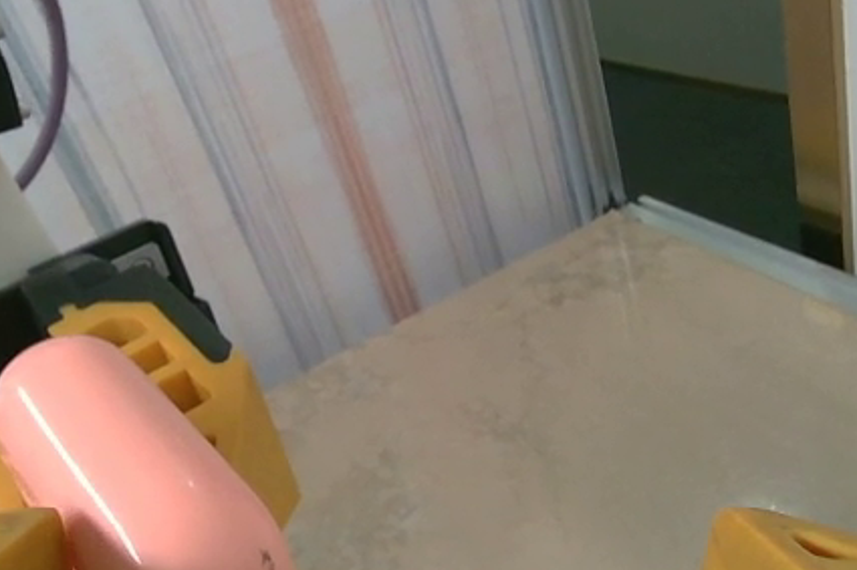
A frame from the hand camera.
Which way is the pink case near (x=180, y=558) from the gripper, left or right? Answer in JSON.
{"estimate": "left"}
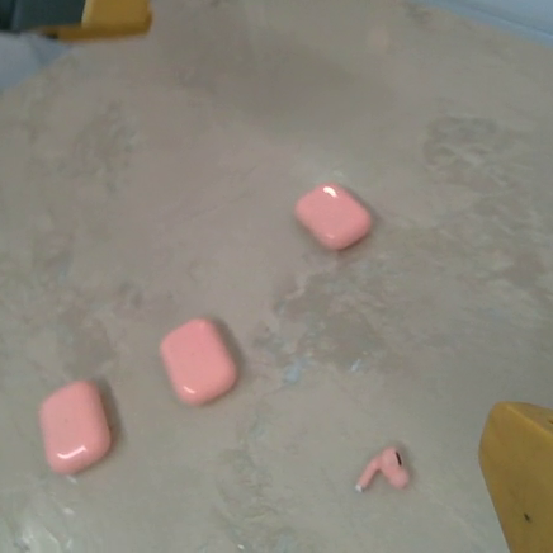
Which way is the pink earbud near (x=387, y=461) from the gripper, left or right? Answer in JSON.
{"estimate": "right"}
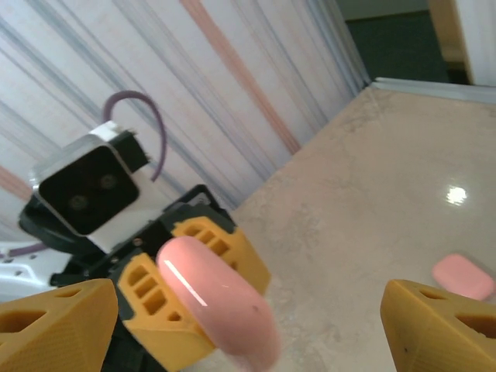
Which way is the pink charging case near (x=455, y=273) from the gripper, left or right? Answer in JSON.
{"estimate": "right"}
